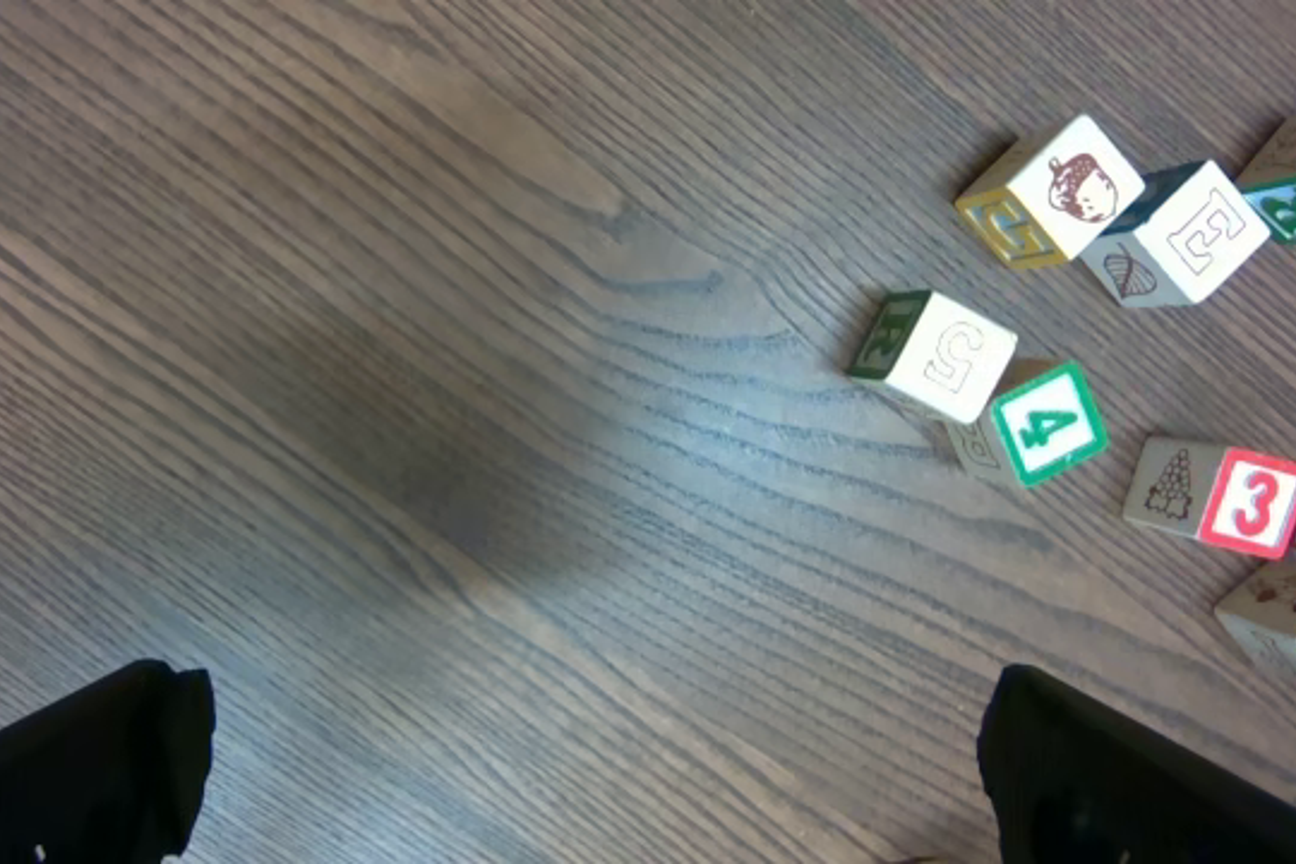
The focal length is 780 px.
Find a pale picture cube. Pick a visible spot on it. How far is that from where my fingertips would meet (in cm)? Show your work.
Where the fingertips would meet: at (558, 710), depth ≈ 9.5 cm
Pale picture cube: at (1191, 231), depth ≈ 22.5 cm
Forward = object depth − fingertip depth = 22.5 − 9.5 = 13.0 cm
Right of the fingertips ≈ 18.3 cm
Down from the fingertips ≈ -9.3 cm
Total distance = √(forward² + right² + down²) = √(13.0² + 18.3² + (-9.3)²) = 24.3 cm
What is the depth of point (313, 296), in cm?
24.3
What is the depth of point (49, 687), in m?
0.252
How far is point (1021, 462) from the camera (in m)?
0.230
